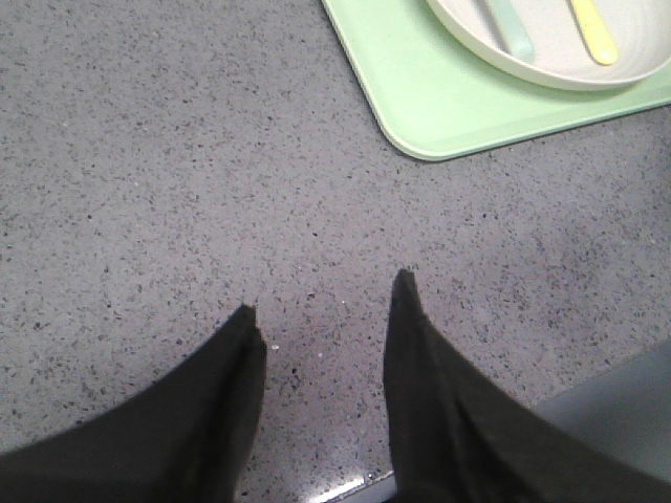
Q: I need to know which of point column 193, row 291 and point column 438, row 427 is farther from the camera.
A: Point column 193, row 291 is the farther one.
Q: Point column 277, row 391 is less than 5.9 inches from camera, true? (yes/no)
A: no
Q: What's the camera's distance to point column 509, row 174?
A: 13.7 inches from the camera.
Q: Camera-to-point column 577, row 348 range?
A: 11.8 inches.
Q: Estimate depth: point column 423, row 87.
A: 14.4 inches or so.
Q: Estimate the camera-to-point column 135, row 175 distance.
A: It's 11.9 inches away.
